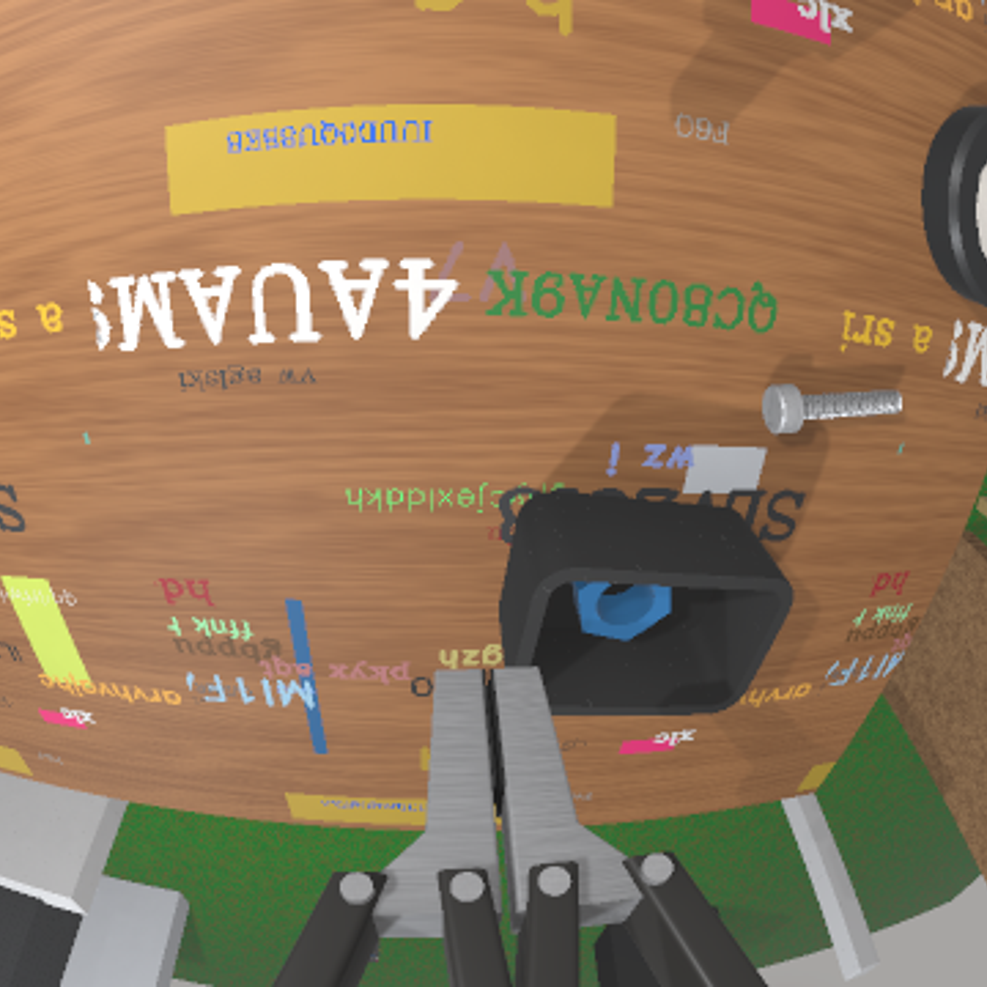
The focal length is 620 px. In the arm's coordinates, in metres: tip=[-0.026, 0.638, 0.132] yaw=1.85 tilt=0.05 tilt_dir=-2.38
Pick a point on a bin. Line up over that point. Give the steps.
Bin: pixel (656, 552)
Going straight down, the gripper lands at: (463, 419)
Offset right in the picture ≈ 0.068 m
Offset up in the picture ≈ -0.034 m
Picture right, in the arm's axes = (cos(yaw), sin(yaw)) = (cos(1.85), sin(1.85)) = (-0.276, 0.961)
Picture up, in the arm's axes = (-sin(yaw), cos(yaw)) = (-0.961, -0.276)
Move = offset right × picture right + offset up × picture up = 0.068 × (-0.276, 0.961) + (-0.034) × (-0.961, -0.276) = (0.014, 0.075) m
Goal = tip + move = (-0.026, 0.638) + (0.014, 0.075) = (-0.012, 0.713) m
Distance to move = √(0.014² + 0.075²) = 0.076 m
Lined up already (within 0.02 m)? 0.076 ≥ 0.02, so no
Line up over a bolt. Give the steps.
Bolt: pixel (793, 407)
Going straight down, the gripper lands at: (463, 419)
Offset right in the picture ≈ 0.125 m
Offset up in the picture ≈ 0.014 m
Picture right, in the arm's axes = (cos(yaw), sin(yaw)) = (cos(1.85), sin(1.85)) = (-0.276, 0.961)
Picture up, in the arm's axes = (-sin(yaw), cos(yaw)) = (-0.961, -0.276)
Move = offset right × picture right + offset up × picture up = 0.125 × (-0.276, 0.961) + 0.014 × (-0.961, -0.276) = (-0.048, 0.116) m
Goal = tip + move = (-0.026, 0.638) + (-0.048, 0.116) = (-0.074, 0.754) m
Distance to move = √((-0.048)² + 0.116²) = 0.126 m
Lined up already (within 0.02 m)? 0.126 ≥ 0.02, so no
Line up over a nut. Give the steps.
Nut: pixel (618, 610)
Going straight down, the gripper lands at: (463, 419)
Offset right in the picture ≈ 0.068 m
Offset up in the picture ≈ -0.083 m
Picture right, in the arm's axes = (cos(yaw), sin(yaw)) = (cos(1.85), sin(1.85)) = (-0.276, 0.961)
Picture up, in the arm's axes = (-sin(yaw), cos(yaw)) = (-0.961, -0.276)
Move = offset right × picture right + offset up × picture up = 0.068 × (-0.276, 0.961) + (-0.083) × (-0.961, -0.276) = (0.061, 0.088) m
Goal = tip + move = (-0.026, 0.638) + (0.061, 0.088) = (0.035, 0.726) m
Distance to move = √(0.061² + 0.088²) = 0.107 m
Lined up already (within 0.02 m)? 0.107 ≥ 0.02, so no
